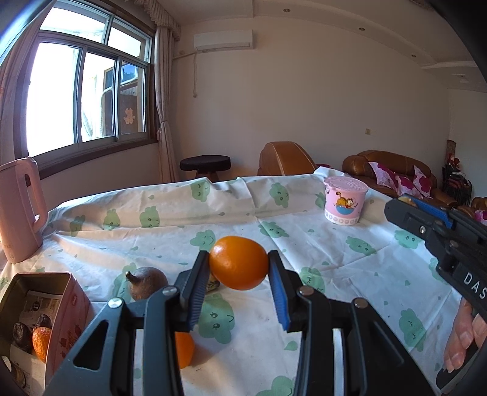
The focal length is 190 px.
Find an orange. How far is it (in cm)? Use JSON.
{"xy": [239, 263], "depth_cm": 10.2}
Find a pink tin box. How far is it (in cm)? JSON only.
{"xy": [345, 193], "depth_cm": 32.2}
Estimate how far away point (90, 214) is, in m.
0.32
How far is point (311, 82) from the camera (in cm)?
194.8
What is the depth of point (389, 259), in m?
0.23
